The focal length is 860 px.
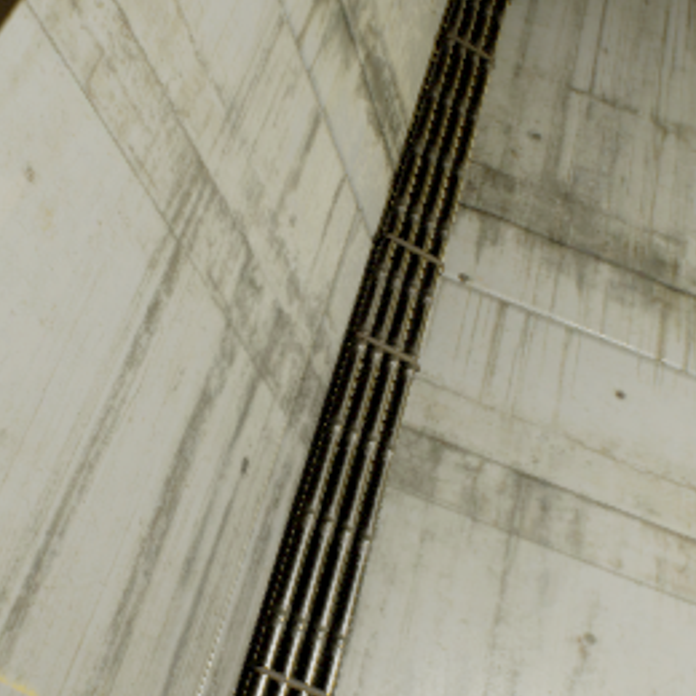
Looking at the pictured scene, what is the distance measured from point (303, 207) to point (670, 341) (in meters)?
2.07

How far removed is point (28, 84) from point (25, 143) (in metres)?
0.13

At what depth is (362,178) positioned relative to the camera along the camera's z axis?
3886 millimetres

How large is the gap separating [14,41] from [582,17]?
4268mm

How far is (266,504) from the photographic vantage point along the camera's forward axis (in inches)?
122

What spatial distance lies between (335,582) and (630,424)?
165cm

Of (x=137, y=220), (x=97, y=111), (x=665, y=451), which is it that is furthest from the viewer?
(x=665, y=451)

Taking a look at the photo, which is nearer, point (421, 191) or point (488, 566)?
point (488, 566)

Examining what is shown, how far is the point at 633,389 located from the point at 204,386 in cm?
230

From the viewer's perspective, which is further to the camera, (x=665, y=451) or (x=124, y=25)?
(x=665, y=451)

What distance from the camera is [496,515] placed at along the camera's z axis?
363cm

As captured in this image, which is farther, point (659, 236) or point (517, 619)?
point (659, 236)

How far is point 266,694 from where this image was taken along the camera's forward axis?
2951mm

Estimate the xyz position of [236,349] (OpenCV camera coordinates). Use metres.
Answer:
(-0.39, 0.01, 2.86)

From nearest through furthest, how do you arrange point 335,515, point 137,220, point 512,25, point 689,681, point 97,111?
1. point 97,111
2. point 137,220
3. point 335,515
4. point 689,681
5. point 512,25

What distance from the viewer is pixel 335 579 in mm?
3196

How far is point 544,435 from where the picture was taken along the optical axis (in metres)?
3.89

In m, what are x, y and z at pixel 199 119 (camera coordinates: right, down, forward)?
(-0.46, -0.69, 2.58)

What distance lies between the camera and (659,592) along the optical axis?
3.70m

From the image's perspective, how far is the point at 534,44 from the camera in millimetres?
5108

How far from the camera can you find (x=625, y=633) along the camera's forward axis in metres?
3.56

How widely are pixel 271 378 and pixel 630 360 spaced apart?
1947mm

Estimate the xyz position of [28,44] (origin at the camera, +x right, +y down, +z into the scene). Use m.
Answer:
(-0.73, -0.69, 1.89)
